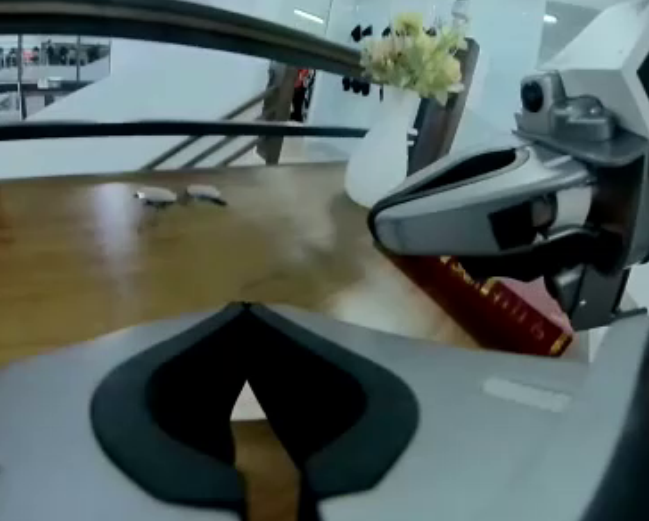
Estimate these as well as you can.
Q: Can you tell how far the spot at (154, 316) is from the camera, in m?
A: 0.192
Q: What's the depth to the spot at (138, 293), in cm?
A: 20.0
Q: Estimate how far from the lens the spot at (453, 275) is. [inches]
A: 13.2
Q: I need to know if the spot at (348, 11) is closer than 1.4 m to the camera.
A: no
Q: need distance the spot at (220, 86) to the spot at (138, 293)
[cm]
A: 213.1
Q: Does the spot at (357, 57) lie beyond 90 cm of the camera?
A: no
